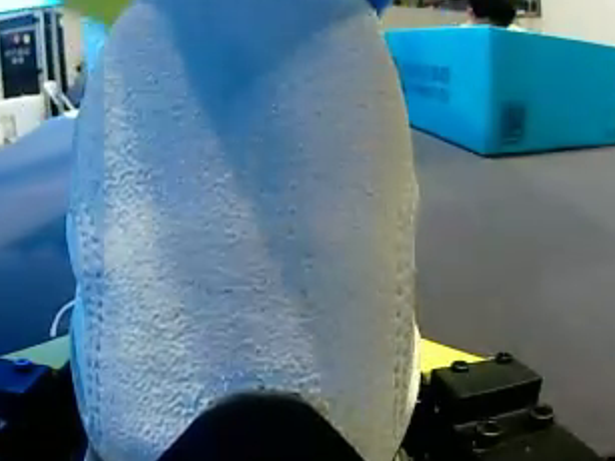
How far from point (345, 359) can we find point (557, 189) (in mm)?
354

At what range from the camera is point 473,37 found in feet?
1.33

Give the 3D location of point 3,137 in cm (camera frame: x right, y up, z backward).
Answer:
(-293.8, 84.6, -324.2)

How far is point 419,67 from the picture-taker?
1.742 ft

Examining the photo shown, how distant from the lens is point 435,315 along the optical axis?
18.9 cm

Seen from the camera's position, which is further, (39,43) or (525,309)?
(39,43)

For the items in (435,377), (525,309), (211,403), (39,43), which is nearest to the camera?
(211,403)

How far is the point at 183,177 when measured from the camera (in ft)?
0.21

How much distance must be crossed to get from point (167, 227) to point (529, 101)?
1.559ft

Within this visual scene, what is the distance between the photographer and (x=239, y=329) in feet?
0.21

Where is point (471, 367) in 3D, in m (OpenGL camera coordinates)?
(0.040, -0.033, -0.092)

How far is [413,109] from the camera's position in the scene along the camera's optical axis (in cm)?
56.8

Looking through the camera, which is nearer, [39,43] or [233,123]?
[233,123]

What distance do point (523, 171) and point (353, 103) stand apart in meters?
0.38

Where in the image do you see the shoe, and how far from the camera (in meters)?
(247, 191), 0.064 meters

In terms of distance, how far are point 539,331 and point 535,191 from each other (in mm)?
205

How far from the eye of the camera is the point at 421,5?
610.4cm

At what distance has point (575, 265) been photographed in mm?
219
